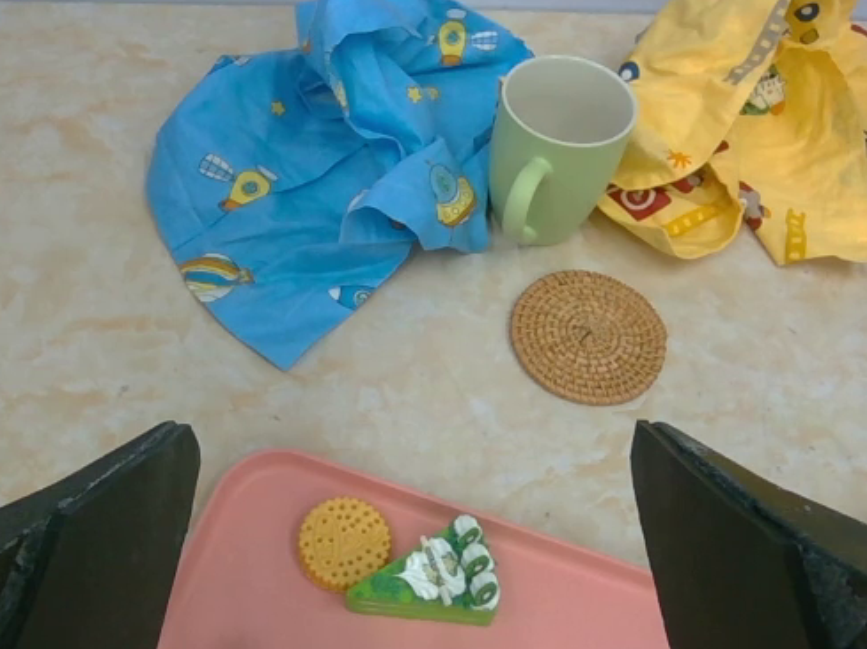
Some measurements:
If this photo were mirrored by mistake, on which side of the round biscuit would the green mug appear, right or left?
A: right B: left
Answer:
B
If this picture were rotated 90 degrees clockwise, which of the green mug or the green wedge would be further left?
A: the green mug B: the green wedge
Answer:
B
A crop window is centered on the round biscuit. To re-center it on the green mug, which way should it slide, right or left?
A: right B: left
Answer:
A
Would turning the camera to the right make the brown coaster at x=587, y=337 drift toward the edge of the frame?
A: yes B: no
Answer:
B
